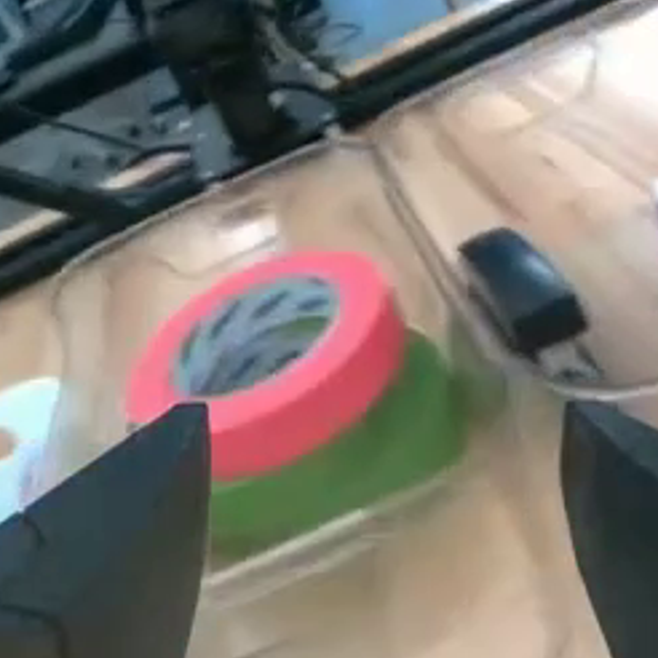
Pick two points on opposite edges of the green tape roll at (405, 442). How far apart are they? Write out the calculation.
Actual size: about 11.5 cm
Edge pixels: (230, 556), (450, 381)
Size in the image = sqrt((450 - 230)^2 + (556 - 381)^2) = 281 px
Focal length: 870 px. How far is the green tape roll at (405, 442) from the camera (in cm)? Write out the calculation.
Depth = focal length * actual size / size in the image = 870 * 11.5 / 281 = 35.6 cm
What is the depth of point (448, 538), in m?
0.331
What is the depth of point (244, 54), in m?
0.681
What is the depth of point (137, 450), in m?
0.088
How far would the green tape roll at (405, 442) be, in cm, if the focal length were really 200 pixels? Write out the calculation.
Depth = focal length * actual size / size in the image = 200 * 11.5 / 281 = 8.2 cm
